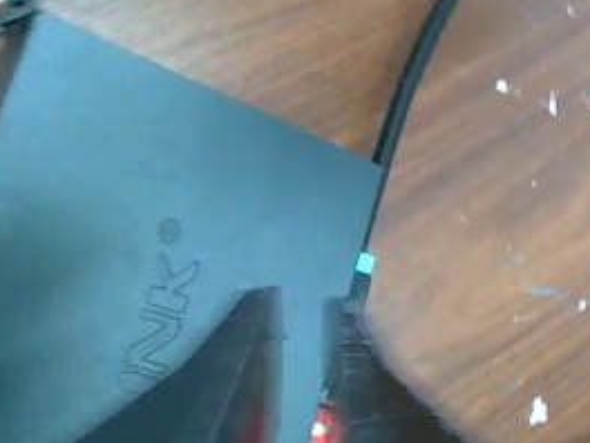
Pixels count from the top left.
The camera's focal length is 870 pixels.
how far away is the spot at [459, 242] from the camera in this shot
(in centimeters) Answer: 28.5 cm
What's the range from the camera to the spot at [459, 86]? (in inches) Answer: 11.2 in
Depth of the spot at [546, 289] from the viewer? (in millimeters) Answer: 306 mm
